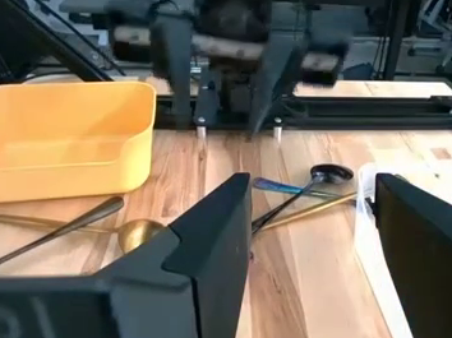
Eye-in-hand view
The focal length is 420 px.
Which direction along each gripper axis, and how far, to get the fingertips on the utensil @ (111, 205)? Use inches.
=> 7.3 in to the left, then 7.2 in down, then 10.8 in forward
